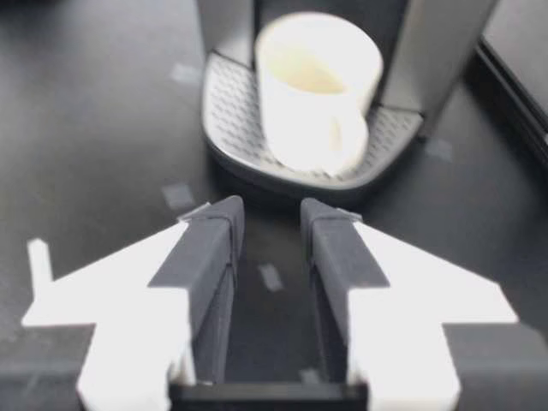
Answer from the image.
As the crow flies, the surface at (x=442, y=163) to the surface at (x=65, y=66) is thirty-five centimetres.
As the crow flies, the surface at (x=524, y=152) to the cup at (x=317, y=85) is twenty centimetres.
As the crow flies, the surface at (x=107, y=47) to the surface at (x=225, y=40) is thirteen centimetres.
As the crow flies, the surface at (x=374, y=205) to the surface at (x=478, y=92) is seventeen centimetres.
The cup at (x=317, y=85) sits forty centimetres from the camera.
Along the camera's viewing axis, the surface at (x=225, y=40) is forty-five centimetres out.
